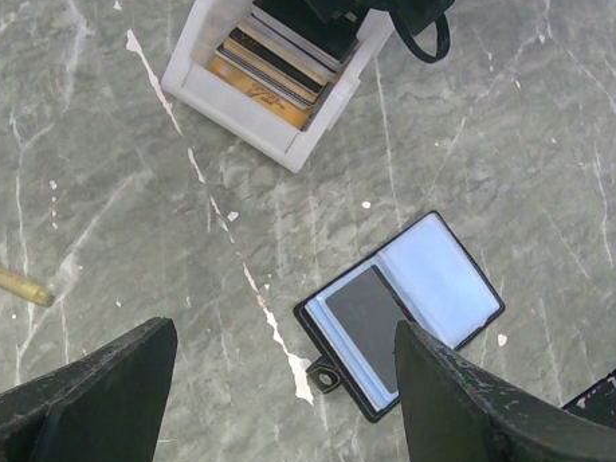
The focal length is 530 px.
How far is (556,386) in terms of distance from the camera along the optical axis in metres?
0.43

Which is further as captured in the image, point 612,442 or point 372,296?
point 372,296

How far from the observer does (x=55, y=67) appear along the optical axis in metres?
0.40

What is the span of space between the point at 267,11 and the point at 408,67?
14.5 cm

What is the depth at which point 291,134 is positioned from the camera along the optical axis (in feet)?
1.29

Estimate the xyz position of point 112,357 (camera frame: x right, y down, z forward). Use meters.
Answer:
(-0.041, 0.027, 0.108)

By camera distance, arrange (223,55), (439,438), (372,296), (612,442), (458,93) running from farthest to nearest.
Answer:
(458,93)
(223,55)
(372,296)
(439,438)
(612,442)

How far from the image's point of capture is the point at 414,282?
16.28 inches

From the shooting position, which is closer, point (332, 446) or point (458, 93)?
point (332, 446)

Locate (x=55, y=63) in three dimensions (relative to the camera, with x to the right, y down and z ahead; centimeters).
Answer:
(-19.2, -12.7, 40.6)

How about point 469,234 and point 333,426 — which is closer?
point 333,426

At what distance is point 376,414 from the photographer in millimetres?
377

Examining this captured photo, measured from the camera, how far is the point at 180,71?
15.16 inches

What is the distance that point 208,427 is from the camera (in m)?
0.35

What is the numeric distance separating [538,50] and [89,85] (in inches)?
17.55

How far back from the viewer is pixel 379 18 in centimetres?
42.2

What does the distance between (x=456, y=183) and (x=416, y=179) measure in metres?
0.04

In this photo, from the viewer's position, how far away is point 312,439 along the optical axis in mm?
364

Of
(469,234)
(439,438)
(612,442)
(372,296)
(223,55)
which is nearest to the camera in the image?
(612,442)

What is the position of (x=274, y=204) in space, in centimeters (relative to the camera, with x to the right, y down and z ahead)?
(-2.6, -2.0, 41.7)

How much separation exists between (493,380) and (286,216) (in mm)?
326

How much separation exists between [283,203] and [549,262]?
25.0cm

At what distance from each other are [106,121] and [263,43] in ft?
0.46
